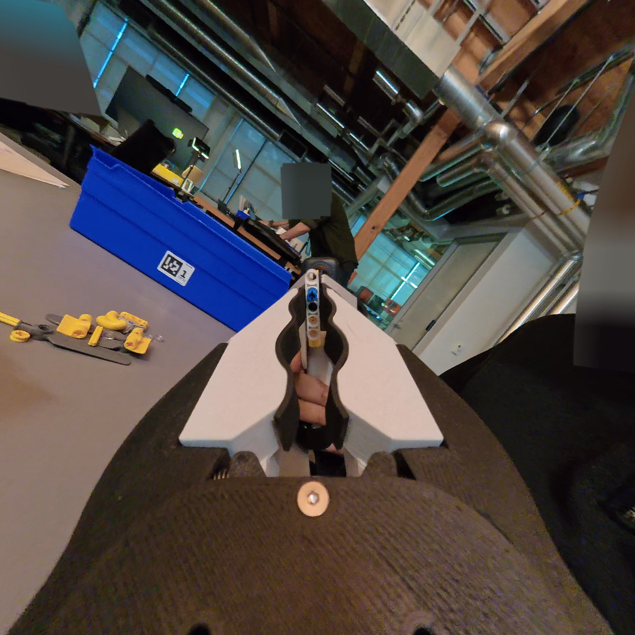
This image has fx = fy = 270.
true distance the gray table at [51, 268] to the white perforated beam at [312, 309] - 26.0 cm
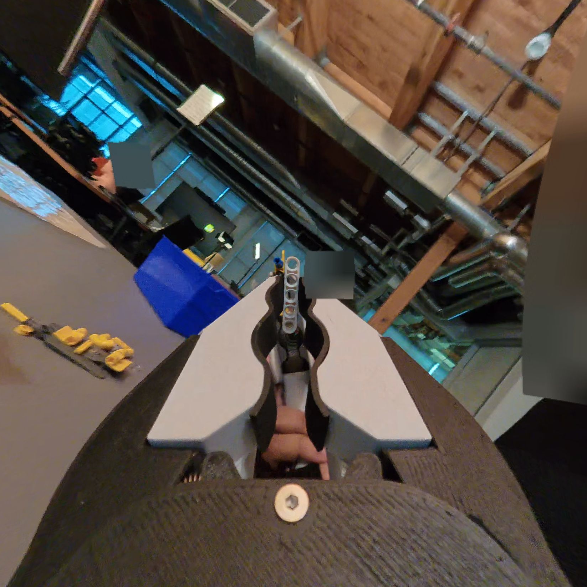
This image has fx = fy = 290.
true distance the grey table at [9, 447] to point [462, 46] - 337.8 cm
